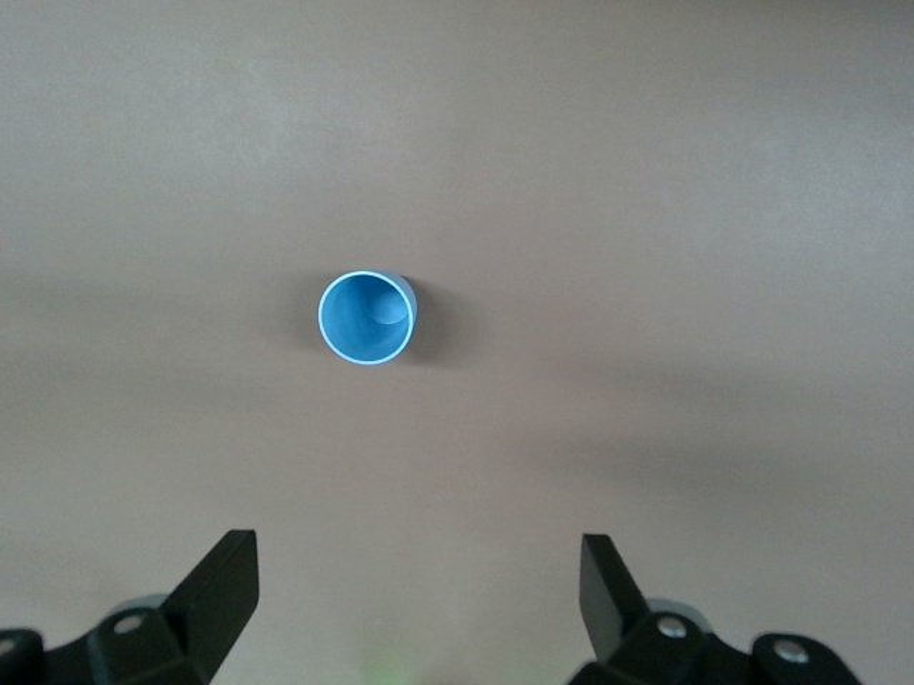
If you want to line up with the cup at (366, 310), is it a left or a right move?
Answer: left
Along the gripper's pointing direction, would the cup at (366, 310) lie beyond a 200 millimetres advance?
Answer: yes
